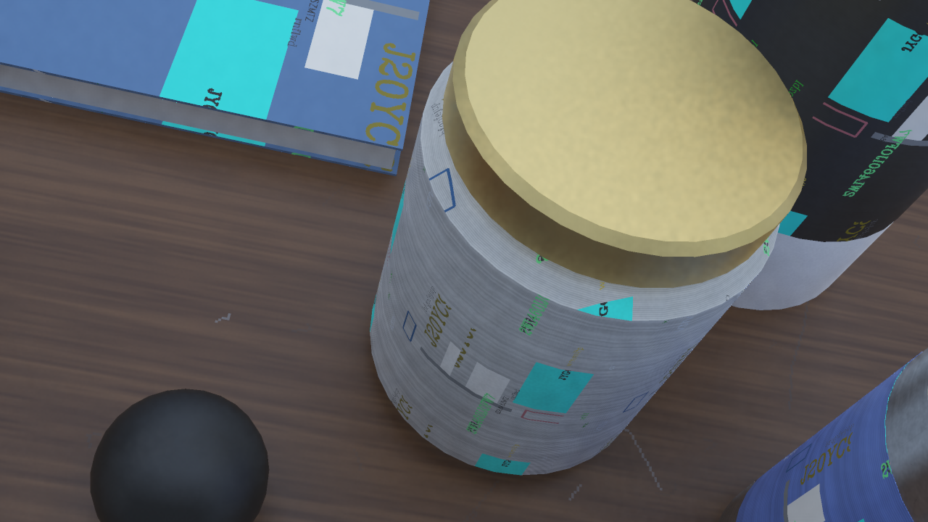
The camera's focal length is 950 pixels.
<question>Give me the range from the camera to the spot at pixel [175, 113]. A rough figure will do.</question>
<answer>297 millimeters</answer>
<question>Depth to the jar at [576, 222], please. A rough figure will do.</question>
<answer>172 millimeters</answer>
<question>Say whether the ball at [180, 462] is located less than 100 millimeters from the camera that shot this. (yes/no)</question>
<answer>No</answer>
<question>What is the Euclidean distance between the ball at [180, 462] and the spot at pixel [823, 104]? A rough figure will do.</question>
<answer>175 millimeters</answer>
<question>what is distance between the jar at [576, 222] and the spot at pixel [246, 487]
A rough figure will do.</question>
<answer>98 millimeters</answer>
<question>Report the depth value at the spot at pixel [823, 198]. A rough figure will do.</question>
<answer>261 millimeters</answer>
